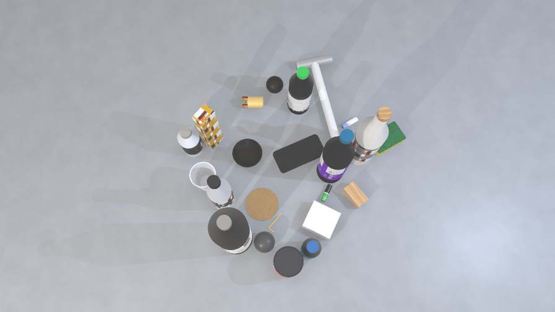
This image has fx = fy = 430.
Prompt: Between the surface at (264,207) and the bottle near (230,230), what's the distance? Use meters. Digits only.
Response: 0.30

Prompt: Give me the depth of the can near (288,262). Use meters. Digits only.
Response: 1.04

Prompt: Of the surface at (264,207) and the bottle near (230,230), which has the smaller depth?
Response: bottle near (230,230)

